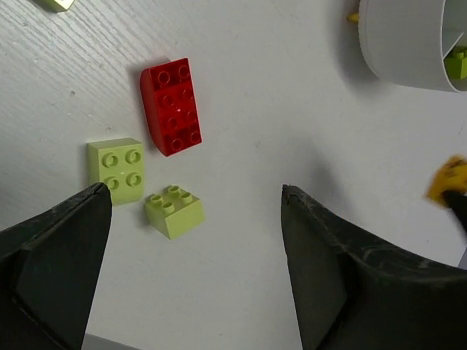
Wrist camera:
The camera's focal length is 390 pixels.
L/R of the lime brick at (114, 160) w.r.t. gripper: left
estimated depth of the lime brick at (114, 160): 25.2 centimeters
